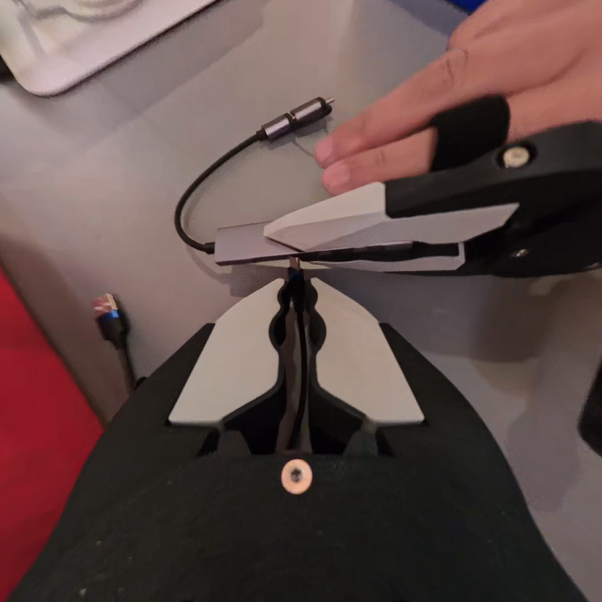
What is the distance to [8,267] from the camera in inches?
7.11

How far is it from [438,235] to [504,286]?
96mm

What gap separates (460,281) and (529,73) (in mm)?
106

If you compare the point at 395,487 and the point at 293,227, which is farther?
the point at 293,227

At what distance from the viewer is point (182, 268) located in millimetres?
175

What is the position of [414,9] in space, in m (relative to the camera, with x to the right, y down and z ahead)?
(0.099, -0.255, 0.221)

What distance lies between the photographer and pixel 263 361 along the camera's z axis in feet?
0.258

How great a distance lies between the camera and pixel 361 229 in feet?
0.330

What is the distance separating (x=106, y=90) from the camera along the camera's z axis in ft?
0.717

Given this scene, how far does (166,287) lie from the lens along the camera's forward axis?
17.2 cm

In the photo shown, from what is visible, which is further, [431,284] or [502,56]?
[431,284]

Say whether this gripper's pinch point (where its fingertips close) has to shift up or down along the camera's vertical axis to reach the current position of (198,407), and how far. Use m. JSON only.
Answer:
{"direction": "down", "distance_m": 0.038}

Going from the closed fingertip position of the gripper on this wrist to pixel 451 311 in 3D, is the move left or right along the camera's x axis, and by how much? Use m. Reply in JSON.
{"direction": "right", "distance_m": 0.096}

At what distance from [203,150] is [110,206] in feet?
0.270

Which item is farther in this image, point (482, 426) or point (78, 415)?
point (78, 415)

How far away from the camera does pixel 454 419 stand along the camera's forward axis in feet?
0.206

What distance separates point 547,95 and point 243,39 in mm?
256

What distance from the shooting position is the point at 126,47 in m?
0.223

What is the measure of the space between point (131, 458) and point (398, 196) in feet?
0.349

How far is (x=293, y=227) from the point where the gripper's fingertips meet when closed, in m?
0.035

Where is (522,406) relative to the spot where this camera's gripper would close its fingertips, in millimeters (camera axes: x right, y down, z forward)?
(128, 70, 1)

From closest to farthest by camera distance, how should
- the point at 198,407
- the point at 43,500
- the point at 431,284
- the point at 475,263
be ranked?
the point at 198,407 → the point at 43,500 → the point at 475,263 → the point at 431,284

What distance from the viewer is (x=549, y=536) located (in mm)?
129

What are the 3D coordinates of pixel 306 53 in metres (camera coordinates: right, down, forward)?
(0.005, -0.212, 0.216)

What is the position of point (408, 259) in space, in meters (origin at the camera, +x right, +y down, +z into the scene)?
(0.055, -0.021, 0.128)

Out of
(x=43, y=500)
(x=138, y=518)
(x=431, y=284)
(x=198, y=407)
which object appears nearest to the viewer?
(x=138, y=518)

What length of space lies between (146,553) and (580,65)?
0.526 feet
